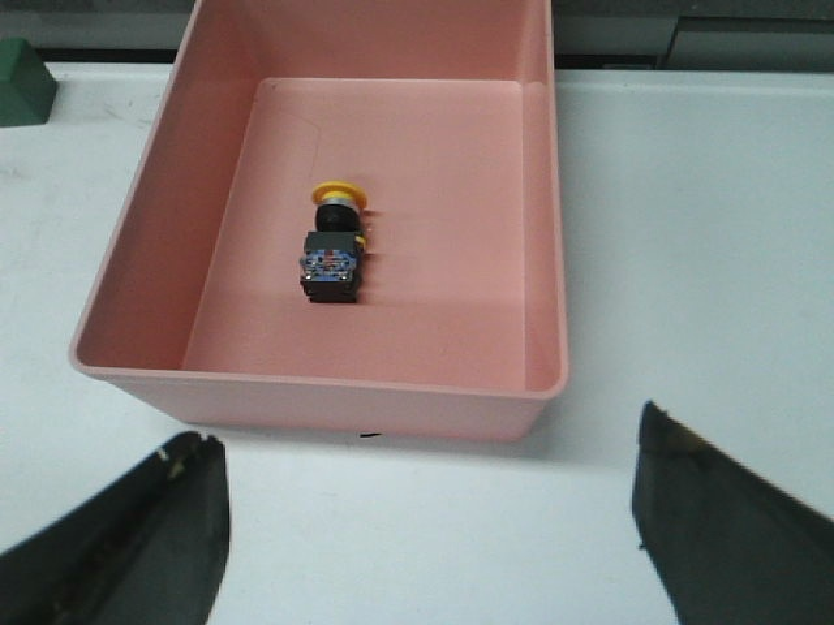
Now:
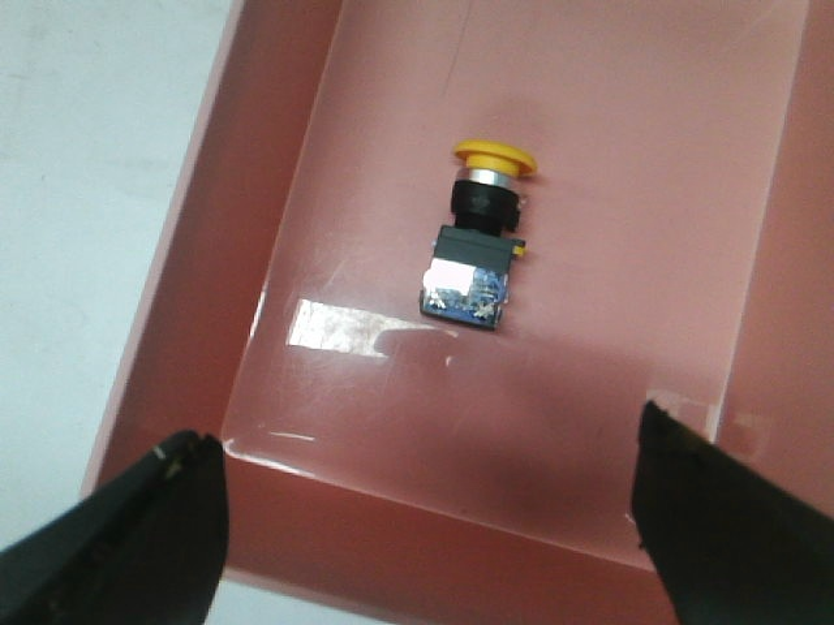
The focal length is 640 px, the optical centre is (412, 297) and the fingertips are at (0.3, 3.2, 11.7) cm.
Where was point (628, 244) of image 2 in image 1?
[439, 238]
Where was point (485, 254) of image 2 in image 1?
[338, 242]
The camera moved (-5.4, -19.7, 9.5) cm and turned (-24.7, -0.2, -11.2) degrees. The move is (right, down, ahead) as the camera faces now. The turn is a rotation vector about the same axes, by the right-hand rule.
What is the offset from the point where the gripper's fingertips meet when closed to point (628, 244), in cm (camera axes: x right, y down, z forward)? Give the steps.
Match in image 1: (439, 238)
Lens distortion: small
Without the rotation = (439, 238) rotated by (24.7, 0.2, 11.2) degrees = (488, -62)
Disparity in y = -62 - 244 = -306 px
Pixels from centre = -62 - 297 = -359 px
Depth = (focal length * move down - pixels from centre * move ahead) / disparity = (640 * (-19.7) - (-359) * 9.5) / (-306) = (-12608 - (-3410.5)) / (-306) = -9197.5 / (-306) = 30.1 cm
Right of the camera = (x - centre x) * depth / focal length = (628 - 412) * 30.1 / 640 = 10.2 cm
Down from the camera = (y - centre y) * depth / focal length = (244 - 297) * 30.1 / 640 = -2.5 cm
From the fingertips = (right, down, depth) - fingertips = (10.2, -2.5, 30.1) - (0.3, 3.2, 11.7) = (9.9, -5.7, 18.4) cm
Between the fingers? no
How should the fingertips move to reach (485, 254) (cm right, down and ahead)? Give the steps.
Match in image 1: (338, 242)
Lens distortion: small
Without the rotation = (338, 242) rotated by (24.7, 0.2, 11.2) degrees = (373, -81)
Disparity in y = -81 - 254 = -335 px
Pixels from centre = -81 - 297 = -378 px
Depth = (focal length * move down - pixels from centre * move ahead) / disparity = (640 * (-19.7) - (-378) * 9.5) / (-335) = (-12608 - (-3591)) / (-335) = -9017 / (-335) = 26.9 cm
Right of the camera = (x - centre x) * depth / focal length = (485 - 412) * 26.9 / 640 = 3.1 cm
Down from the camera = (y - centre y) * depth / focal length = (254 - 297) * 26.9 / 640 = -1.8 cm
From the fingertips = (right, down, depth) - fingertips = (3.1, -1.8, 26.9) - (0.3, 3.2, 11.7) = (2.8, -5.0, 15.2) cm
Between the fingers? no
